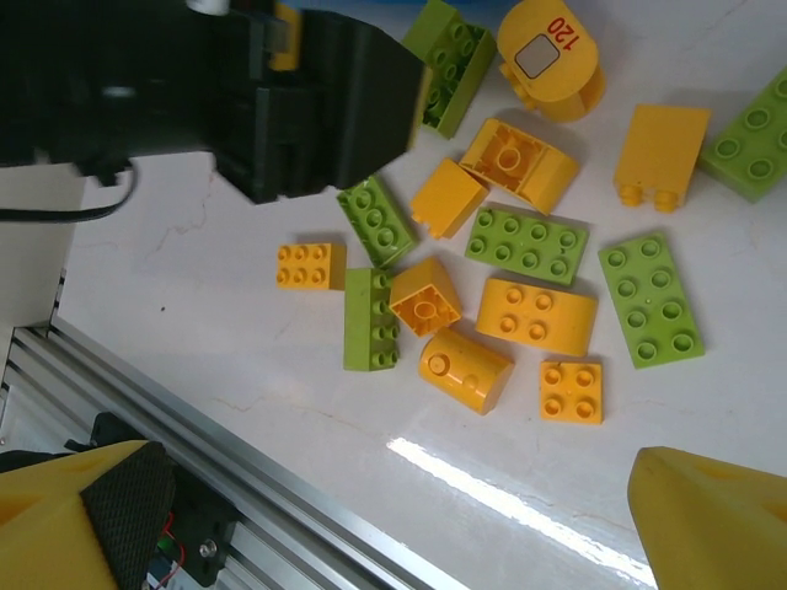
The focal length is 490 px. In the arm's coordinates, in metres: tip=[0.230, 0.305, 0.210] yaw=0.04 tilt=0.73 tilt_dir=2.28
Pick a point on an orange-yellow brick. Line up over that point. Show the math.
Orange-yellow brick: at (542, 318)
Spot straight below the gripper: (567, 385)
Offset right in the picture ≈ -0.010 m
Offset up in the picture ≈ 0.035 m
Picture right, in the arm's axes = (cos(yaw), sin(yaw)) = (cos(0.04), sin(0.04)) = (0.999, 0.040)
Picture up, in the arm's axes = (-sin(yaw), cos(yaw)) = (-0.040, 0.999)
Move = offset right × picture right + offset up × picture up = -0.010 × (0.999, 0.040) + 0.035 × (-0.040, 0.999) = (-0.011, 0.035) m
Target = tip + move = (0.230, 0.305) + (-0.011, 0.035) = (0.219, 0.340) m
Length of the move = √((-0.011)² + 0.035²) = 0.037 m
Lined up before moving (within 0.02 m)? 0.037 ≥ 0.02, so no
